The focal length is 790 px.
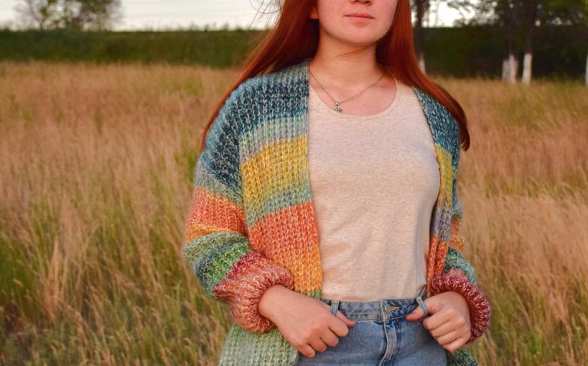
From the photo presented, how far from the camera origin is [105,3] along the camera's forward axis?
73130mm

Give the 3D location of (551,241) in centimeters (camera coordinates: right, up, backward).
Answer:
(139, -32, -416)

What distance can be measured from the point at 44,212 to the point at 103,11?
71.2 m

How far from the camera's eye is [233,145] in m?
1.61

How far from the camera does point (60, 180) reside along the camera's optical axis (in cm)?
587

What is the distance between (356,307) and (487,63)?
33270mm

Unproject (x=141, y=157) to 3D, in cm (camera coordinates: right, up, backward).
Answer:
(-123, 21, -653)

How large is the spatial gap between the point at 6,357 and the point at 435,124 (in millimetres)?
2572

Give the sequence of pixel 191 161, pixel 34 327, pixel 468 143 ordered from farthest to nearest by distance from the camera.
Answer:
pixel 191 161 > pixel 34 327 > pixel 468 143

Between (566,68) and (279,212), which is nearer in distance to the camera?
(279,212)

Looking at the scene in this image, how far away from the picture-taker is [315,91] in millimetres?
1643

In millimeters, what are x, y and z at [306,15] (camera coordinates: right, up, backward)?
(27, 366, -1712)

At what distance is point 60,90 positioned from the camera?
39.8ft

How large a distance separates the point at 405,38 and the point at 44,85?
11.9 m

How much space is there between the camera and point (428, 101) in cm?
171

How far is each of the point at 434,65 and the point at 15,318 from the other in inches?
1196

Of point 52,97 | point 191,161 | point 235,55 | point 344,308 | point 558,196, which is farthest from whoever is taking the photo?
point 235,55

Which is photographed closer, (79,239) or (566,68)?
(79,239)

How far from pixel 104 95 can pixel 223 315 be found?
335 inches

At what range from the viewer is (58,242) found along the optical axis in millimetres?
4482

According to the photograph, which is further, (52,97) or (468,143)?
(52,97)

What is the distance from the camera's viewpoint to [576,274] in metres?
3.77

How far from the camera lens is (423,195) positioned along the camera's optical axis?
1.58 m
